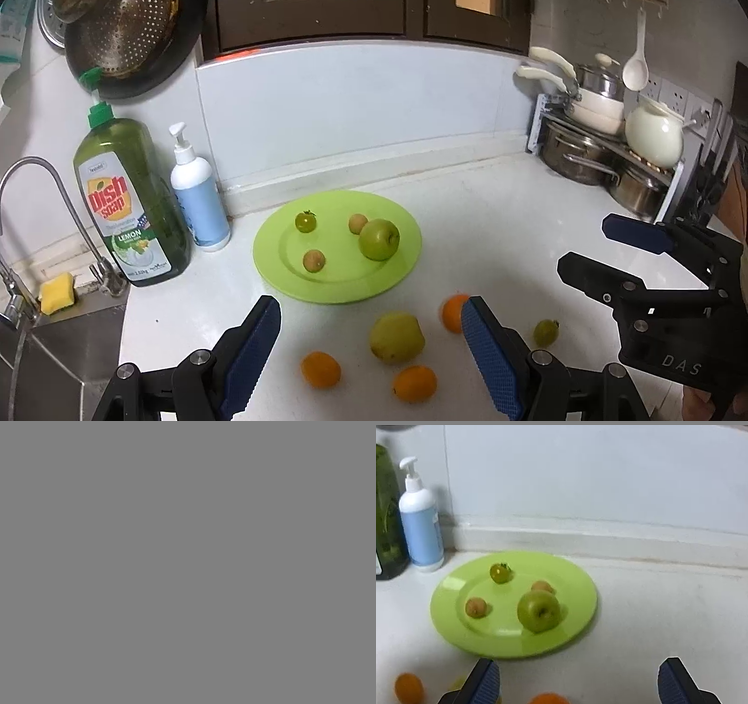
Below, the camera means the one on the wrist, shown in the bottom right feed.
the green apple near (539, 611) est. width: 5.1 centimetres
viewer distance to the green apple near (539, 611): 34.0 centimetres
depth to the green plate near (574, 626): 35.9 centimetres
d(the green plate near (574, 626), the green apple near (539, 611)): 4.8 centimetres
